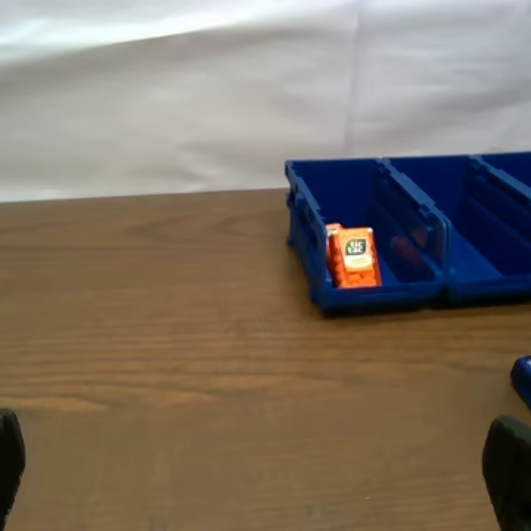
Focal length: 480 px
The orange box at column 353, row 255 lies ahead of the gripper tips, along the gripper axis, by 30 cm.
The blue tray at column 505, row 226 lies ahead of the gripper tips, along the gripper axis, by 35 cm.
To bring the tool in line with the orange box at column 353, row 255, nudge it right.
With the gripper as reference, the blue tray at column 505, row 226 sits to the right.
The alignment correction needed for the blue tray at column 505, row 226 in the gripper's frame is 22 cm right and 9 cm down.
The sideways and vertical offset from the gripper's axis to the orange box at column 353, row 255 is 7 cm right and 10 cm down.
